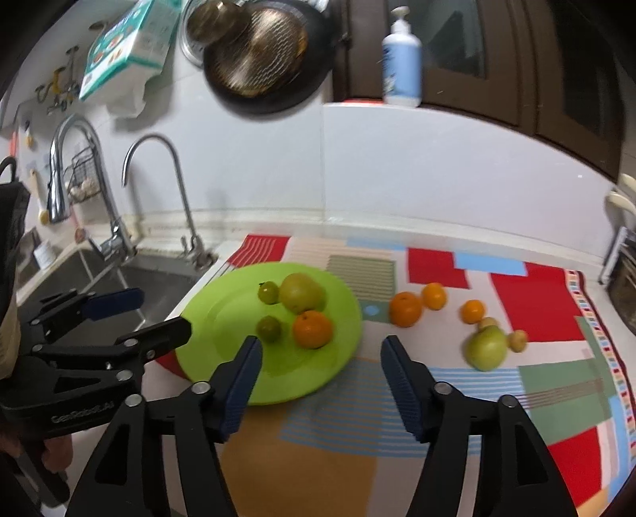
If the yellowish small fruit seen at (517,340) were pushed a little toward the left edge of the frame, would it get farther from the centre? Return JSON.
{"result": "no"}

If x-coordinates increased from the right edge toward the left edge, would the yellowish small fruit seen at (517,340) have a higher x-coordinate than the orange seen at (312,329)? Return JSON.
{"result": "no"}

